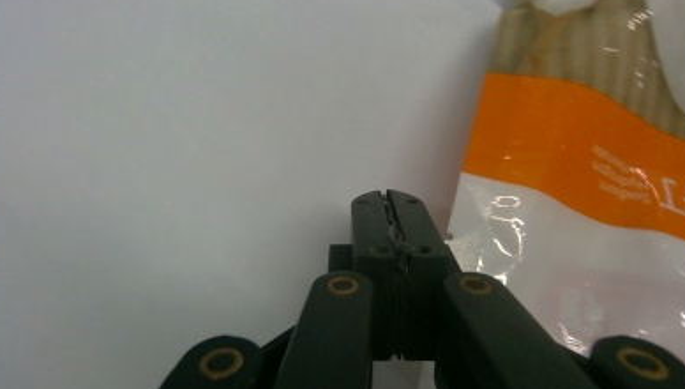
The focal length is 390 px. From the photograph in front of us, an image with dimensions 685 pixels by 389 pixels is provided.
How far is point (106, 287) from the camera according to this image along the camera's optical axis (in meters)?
0.111

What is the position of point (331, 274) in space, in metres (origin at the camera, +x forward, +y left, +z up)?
(0.076, 0.002, -0.016)

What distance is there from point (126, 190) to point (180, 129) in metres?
0.026

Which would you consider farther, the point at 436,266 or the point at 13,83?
the point at 13,83

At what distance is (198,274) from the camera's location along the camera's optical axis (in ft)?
0.375

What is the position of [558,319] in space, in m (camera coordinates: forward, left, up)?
(0.101, -0.058, -0.033)

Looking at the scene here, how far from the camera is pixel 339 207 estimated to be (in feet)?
0.412

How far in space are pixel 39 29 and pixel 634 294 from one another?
211 mm

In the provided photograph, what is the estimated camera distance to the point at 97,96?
5.16 inches

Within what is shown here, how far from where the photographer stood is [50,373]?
0.102 meters

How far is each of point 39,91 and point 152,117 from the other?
38 mm

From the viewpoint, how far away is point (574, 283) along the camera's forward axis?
10.6 cm

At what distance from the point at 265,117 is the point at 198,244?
0.159ft

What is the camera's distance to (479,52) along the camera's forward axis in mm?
154

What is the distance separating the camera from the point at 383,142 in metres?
0.135

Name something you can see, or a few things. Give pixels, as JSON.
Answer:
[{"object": "food packet", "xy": [595, 191]}]

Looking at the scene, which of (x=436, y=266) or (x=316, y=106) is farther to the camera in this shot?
(x=316, y=106)

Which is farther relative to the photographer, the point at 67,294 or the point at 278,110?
the point at 278,110
